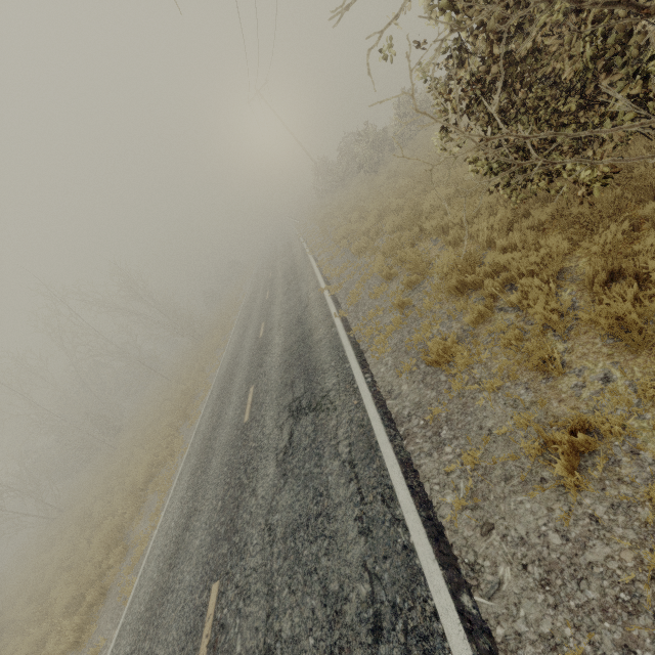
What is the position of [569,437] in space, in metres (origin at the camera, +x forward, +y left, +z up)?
(3.02, -2.23, -1.02)

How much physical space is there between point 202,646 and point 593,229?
27.8 ft

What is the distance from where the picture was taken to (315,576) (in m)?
4.10

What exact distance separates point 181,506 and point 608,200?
10.8m

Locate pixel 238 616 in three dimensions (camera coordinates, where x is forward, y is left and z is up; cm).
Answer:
(452, 122, -399)

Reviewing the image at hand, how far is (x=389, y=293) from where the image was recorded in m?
8.62

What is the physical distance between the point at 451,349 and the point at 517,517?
249 cm

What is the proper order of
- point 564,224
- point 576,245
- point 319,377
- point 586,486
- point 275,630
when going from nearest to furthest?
point 586,486 < point 275,630 < point 576,245 < point 564,224 < point 319,377

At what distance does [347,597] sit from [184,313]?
96.3ft

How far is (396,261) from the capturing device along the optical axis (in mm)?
9375

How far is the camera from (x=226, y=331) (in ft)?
79.9

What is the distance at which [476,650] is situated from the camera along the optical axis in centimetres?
265

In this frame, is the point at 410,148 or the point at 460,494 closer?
the point at 460,494

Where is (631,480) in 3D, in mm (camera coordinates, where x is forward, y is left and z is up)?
(2734, -2542, -1277)

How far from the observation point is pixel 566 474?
2.93m

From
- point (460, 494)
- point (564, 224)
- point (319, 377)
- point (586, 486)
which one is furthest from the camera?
point (319, 377)

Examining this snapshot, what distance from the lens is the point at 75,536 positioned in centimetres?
1484

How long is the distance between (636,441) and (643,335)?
1.07 m

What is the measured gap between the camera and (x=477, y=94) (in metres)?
4.02

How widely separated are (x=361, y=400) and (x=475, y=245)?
4.30 metres

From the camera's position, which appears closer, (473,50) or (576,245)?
(473,50)

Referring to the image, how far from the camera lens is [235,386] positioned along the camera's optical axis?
12188 millimetres

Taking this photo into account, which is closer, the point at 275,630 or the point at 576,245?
the point at 275,630
